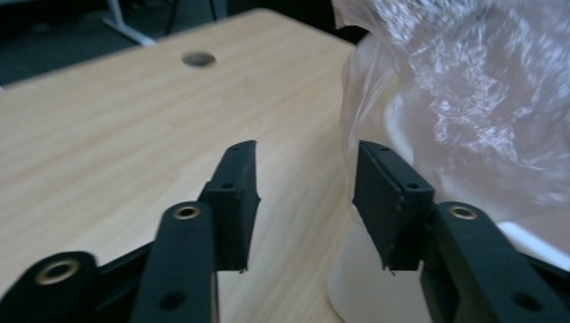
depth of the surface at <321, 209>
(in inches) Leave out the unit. 10.7
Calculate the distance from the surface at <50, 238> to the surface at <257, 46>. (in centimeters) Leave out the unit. 39.2
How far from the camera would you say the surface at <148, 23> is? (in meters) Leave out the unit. 1.873
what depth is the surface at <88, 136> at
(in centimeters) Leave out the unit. 29.8
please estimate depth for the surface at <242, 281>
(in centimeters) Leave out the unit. 21.6
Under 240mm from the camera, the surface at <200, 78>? No
